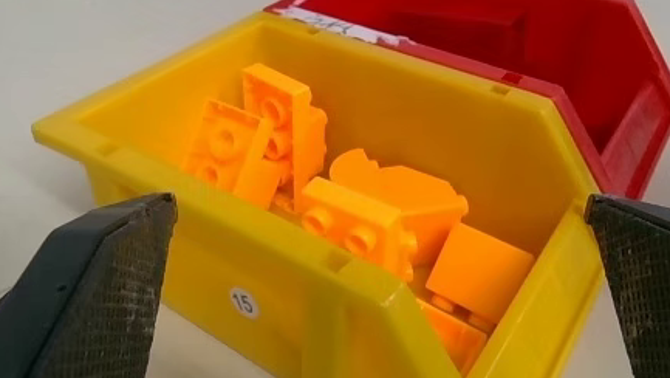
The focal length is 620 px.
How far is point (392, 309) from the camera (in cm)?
13.8
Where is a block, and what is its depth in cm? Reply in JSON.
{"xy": [478, 273], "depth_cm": 21.7}
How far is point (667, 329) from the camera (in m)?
0.080
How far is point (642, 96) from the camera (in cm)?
27.7
